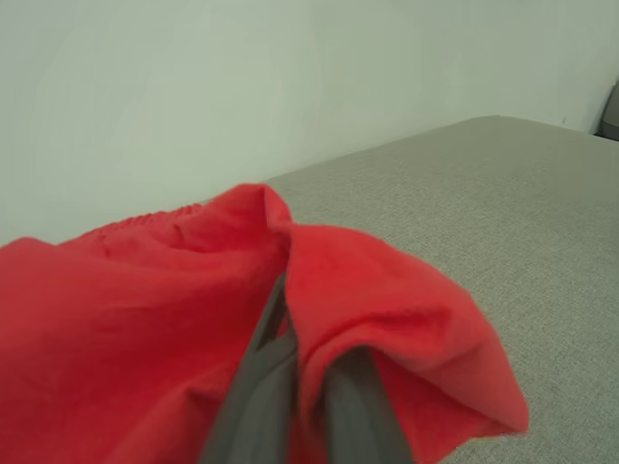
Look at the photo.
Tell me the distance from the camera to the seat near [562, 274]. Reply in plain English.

The seat near [562, 274] has a depth from the camera of 371 mm.

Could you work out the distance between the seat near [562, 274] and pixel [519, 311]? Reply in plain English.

distance from the seat near [562, 274] to pixel [519, 311] is roughly 79 mm

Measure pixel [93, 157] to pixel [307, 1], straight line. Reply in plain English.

The direct distance between pixel [93, 157] and pixel [307, 1] works out to 271 mm.

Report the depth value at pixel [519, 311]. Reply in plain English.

In camera coordinates, pixel [519, 311] has a depth of 325 mm.

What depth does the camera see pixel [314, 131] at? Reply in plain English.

In camera coordinates, pixel [314, 131] has a depth of 576 mm.

